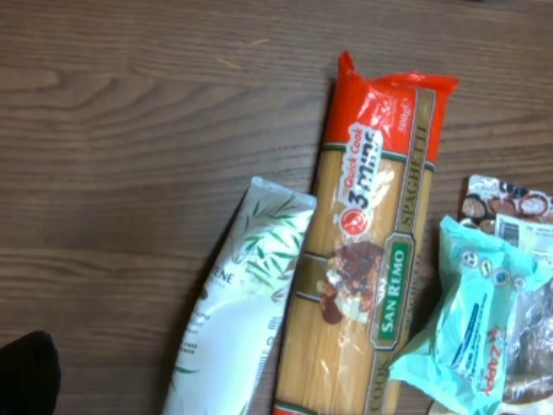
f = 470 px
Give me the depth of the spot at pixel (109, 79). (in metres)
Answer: 0.336 metres.
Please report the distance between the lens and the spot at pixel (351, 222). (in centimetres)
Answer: 31.5 centimetres.
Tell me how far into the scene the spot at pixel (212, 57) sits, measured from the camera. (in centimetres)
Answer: 34.4 centimetres.
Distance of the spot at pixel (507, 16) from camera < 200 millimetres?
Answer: No.
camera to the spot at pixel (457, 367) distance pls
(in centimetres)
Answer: 30.6 centimetres.
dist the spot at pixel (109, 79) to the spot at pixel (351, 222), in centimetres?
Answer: 19.8 centimetres.
